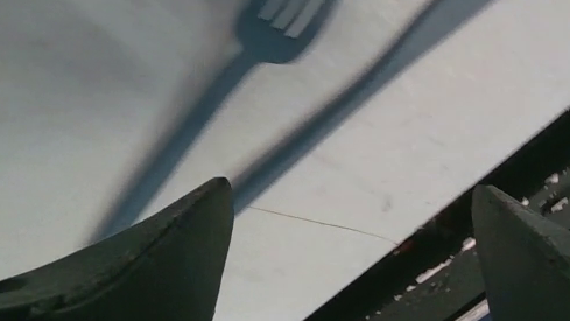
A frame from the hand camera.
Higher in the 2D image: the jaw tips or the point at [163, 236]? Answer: the jaw tips
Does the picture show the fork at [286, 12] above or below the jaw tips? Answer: above
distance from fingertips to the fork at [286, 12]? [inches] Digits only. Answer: 2.3
